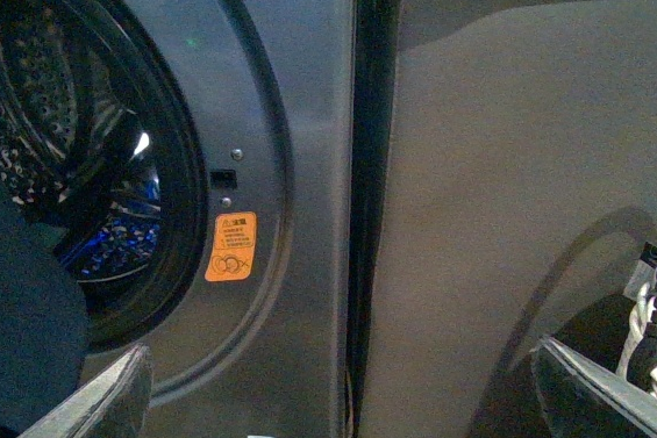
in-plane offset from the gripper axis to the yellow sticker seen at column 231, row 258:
2.2 inches to the left; 4.6 inches down
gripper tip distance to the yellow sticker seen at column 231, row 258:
10.4 inches
